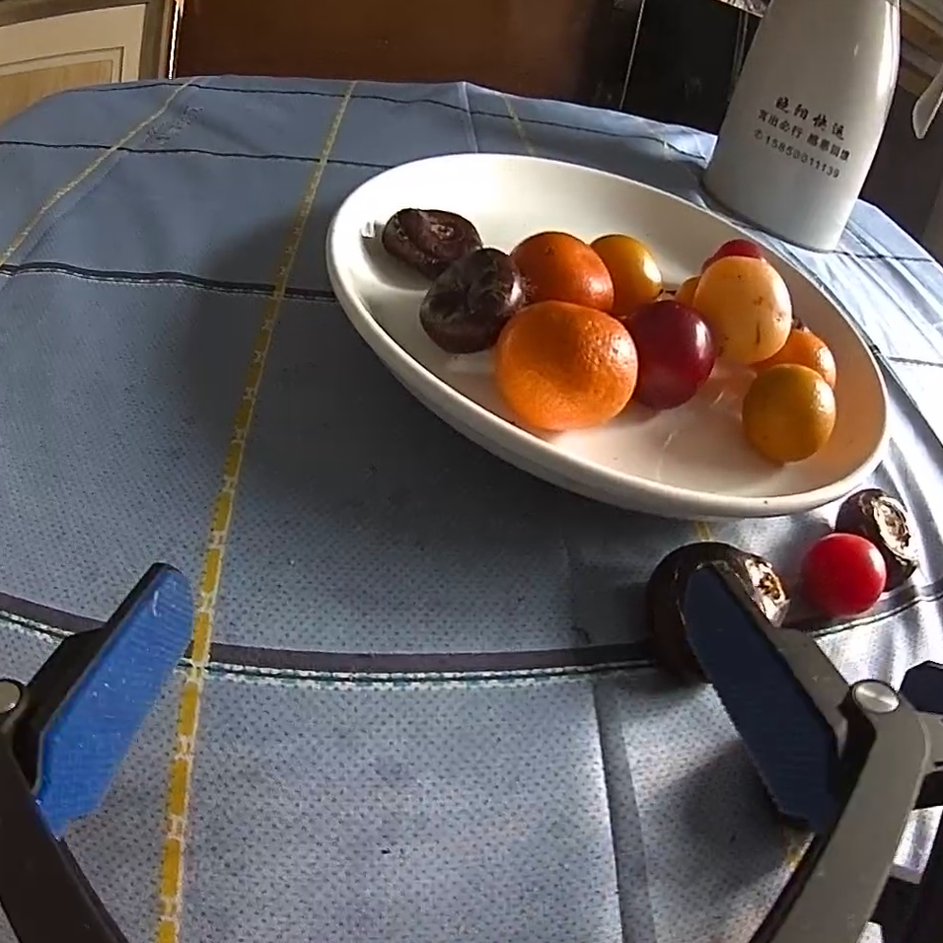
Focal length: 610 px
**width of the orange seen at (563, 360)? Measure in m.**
0.05

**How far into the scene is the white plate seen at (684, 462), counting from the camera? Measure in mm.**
204

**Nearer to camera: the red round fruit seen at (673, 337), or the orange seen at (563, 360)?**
orange

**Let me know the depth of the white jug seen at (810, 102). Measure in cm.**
36

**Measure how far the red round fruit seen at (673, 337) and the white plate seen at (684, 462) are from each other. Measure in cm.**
4

